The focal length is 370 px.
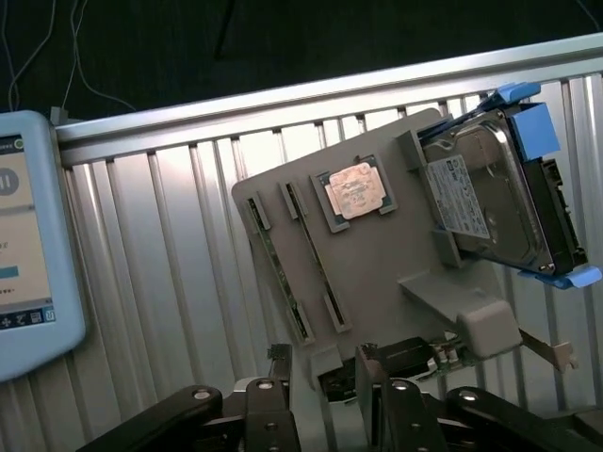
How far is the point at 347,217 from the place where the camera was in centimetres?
33.4

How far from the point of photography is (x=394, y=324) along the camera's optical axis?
35.5 centimetres

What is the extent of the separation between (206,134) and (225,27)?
905mm

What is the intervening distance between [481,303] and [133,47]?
1.27m

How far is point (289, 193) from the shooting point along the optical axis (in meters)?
0.33

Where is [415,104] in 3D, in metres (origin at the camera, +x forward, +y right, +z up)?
(0.351, 0.109, 0.120)

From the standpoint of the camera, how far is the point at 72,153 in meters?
0.35

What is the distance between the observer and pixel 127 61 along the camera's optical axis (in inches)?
45.13

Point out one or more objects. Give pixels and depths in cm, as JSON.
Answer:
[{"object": "grey moulded parts tray", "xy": [377, 268], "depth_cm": 35.1}, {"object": "long thin green ram stick", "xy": [280, 273], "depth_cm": 33.4}]

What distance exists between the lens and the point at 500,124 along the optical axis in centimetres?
20.3

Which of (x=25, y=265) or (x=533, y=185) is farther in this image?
(x=25, y=265)

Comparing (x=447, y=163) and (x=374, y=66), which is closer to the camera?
(x=447, y=163)

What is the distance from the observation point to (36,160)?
1.036 ft

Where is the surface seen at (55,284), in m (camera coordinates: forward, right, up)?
(0.319, -0.213, -0.047)

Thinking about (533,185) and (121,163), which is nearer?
(533,185)

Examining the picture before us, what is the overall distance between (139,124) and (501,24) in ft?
4.13

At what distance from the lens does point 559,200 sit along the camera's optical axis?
0.20 m

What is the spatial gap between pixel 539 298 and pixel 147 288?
0.39m
